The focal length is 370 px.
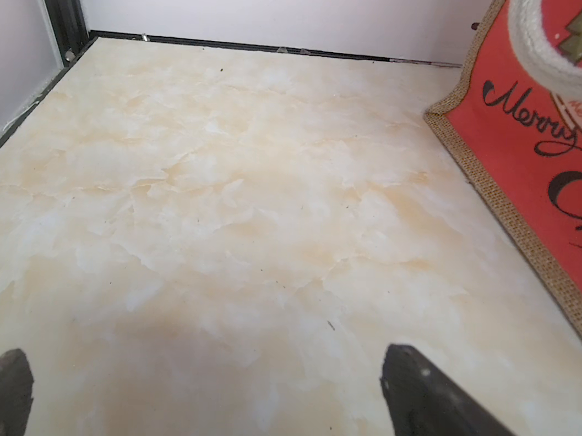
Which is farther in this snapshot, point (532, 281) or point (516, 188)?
point (516, 188)

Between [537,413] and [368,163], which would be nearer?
[537,413]

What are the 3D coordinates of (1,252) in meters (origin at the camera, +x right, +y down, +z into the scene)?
(-0.173, 0.021, 0.192)

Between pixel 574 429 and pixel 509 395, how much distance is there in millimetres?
24

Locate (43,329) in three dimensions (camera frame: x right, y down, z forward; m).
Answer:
(-0.127, 0.055, 0.175)

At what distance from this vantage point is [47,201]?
0.22m

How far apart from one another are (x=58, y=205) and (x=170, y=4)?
283 millimetres

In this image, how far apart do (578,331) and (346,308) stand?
0.12 m

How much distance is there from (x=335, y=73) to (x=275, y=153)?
13.5cm

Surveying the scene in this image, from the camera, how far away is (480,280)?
9.78 inches

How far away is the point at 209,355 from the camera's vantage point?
188 millimetres

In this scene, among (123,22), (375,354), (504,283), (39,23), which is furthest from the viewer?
(123,22)

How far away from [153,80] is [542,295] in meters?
0.32

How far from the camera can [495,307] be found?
0.784 ft

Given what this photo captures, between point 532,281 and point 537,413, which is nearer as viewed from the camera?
point 537,413

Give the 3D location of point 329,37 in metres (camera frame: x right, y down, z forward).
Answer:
(0.043, -0.195, 0.423)

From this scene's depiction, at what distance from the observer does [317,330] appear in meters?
0.21

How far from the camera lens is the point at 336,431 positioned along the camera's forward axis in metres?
0.18

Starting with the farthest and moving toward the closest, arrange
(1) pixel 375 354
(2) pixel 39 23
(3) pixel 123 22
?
1. (3) pixel 123 22
2. (2) pixel 39 23
3. (1) pixel 375 354

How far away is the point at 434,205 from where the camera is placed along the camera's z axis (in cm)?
28.0

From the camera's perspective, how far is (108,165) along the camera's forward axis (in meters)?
0.25

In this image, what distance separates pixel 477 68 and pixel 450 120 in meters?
0.04

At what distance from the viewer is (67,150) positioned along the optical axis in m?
0.25
